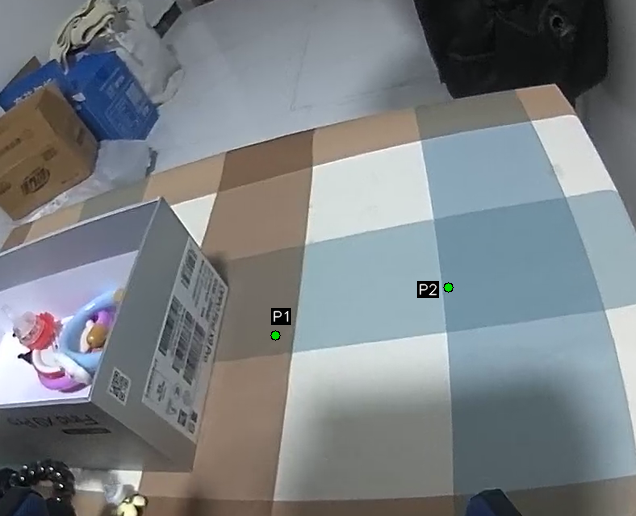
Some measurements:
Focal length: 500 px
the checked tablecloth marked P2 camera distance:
197mm.
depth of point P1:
210mm.
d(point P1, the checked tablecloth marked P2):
75mm.
